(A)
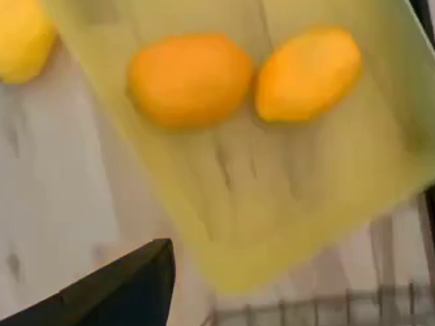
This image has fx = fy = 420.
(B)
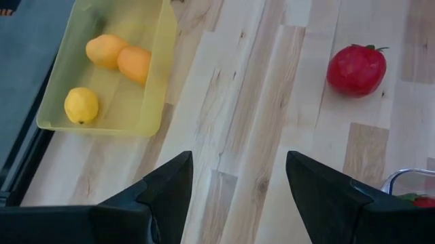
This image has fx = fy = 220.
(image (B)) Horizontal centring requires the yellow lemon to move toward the right.
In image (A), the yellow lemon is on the left.
